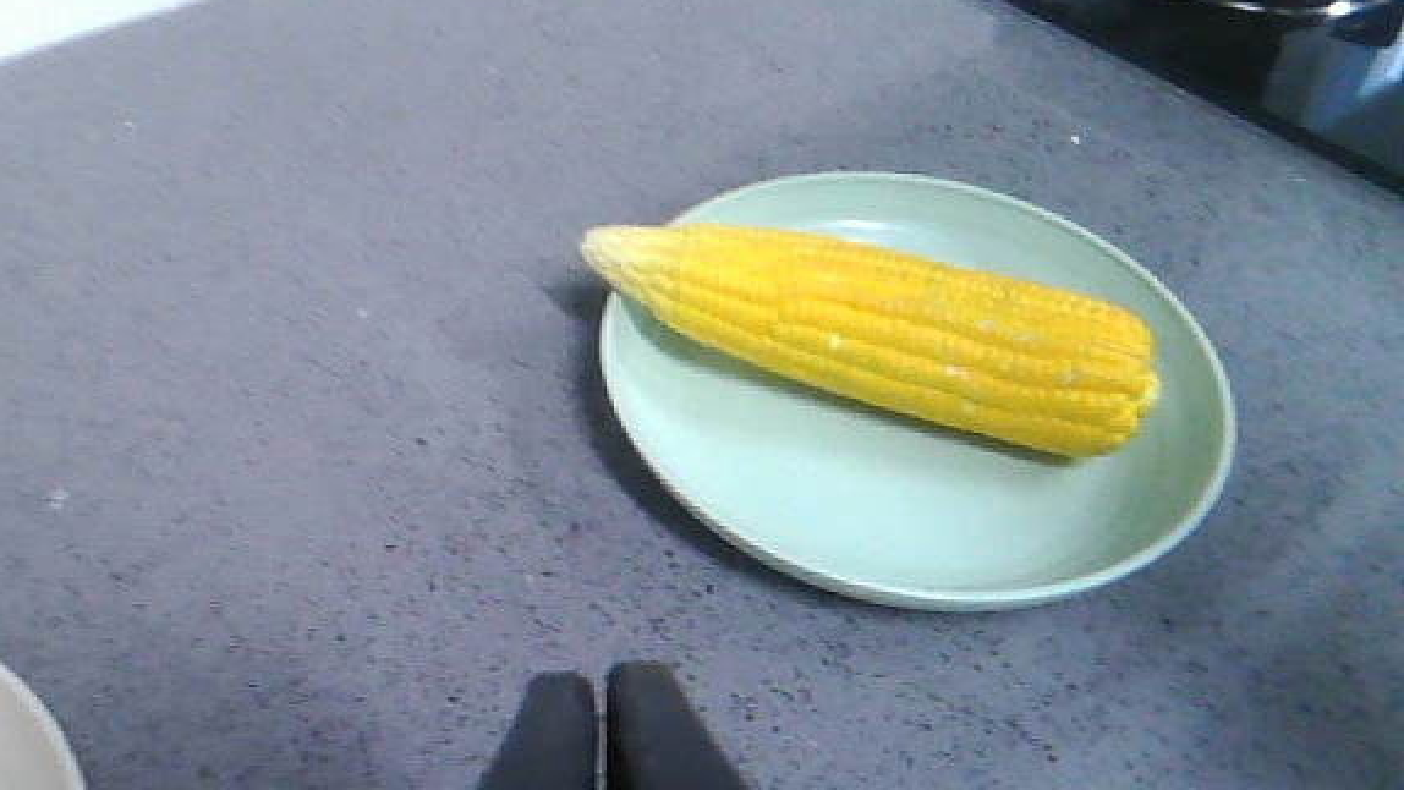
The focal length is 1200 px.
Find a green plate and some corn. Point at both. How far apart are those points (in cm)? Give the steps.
Green plate: at (879, 507), depth ≈ 36.7 cm
Corn: at (1043, 368), depth ≈ 35.8 cm
Offset across the image ≈ 6.2 cm
Depth offset = 36.7 - 35.8 = 0.9 cm
Total distance = sqrt(offset across the image^2 + depth offset^2) = sqrt(6.2^2 + 0.9^2) = 6.3 cm
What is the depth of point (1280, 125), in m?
0.523
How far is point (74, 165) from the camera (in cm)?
50.0
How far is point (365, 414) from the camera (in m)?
0.403
